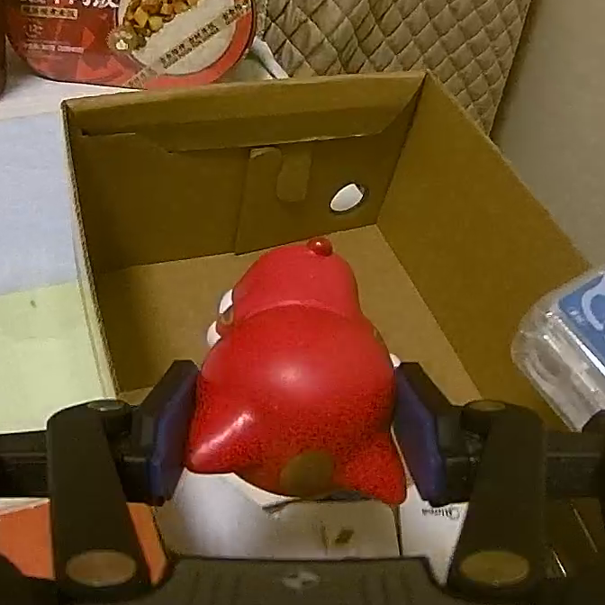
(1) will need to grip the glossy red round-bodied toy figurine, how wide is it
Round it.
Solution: 4 cm
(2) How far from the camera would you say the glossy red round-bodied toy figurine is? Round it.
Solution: 13 cm
